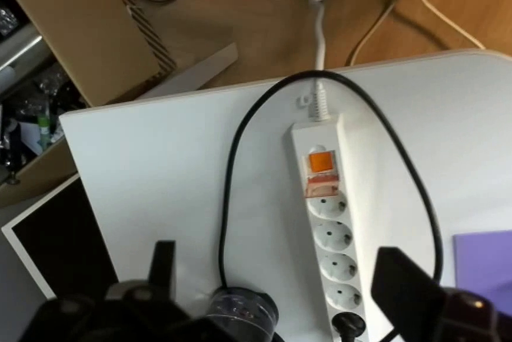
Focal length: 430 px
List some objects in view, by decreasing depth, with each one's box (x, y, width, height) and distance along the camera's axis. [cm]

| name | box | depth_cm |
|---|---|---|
| black flat panel | [13, 179, 105, 121] | 111.0 |
| white cable | [312, 0, 19, 121] | 43.2 |

